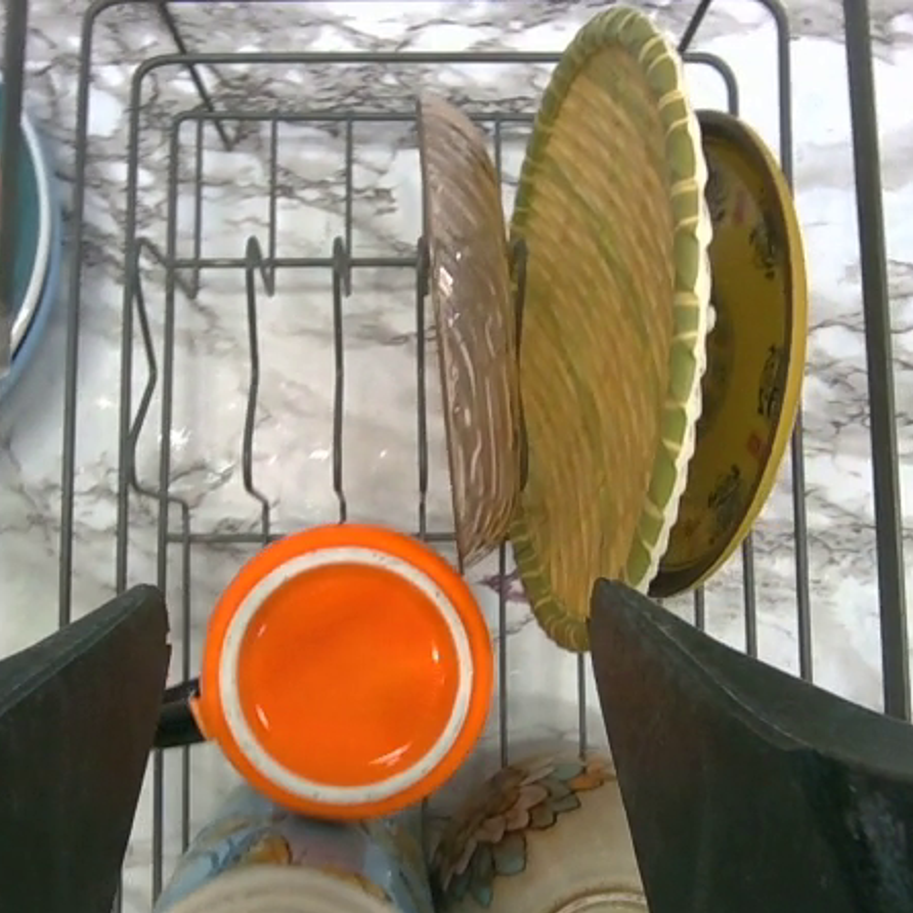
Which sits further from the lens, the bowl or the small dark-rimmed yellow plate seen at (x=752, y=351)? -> For the small dark-rimmed yellow plate seen at (x=752, y=351) versus the bowl, the deeper object is the bowl.
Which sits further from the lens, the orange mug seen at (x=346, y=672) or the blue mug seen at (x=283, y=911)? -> For the blue mug seen at (x=283, y=911) versus the orange mug seen at (x=346, y=672), the deeper object is the orange mug.
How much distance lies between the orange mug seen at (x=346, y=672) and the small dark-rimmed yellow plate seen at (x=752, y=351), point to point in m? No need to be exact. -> From the orange mug seen at (x=346, y=672) to the small dark-rimmed yellow plate seen at (x=752, y=351) it is 0.14 meters.
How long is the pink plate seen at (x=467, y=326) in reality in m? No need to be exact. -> The length of the pink plate seen at (x=467, y=326) is about 0.12 meters.
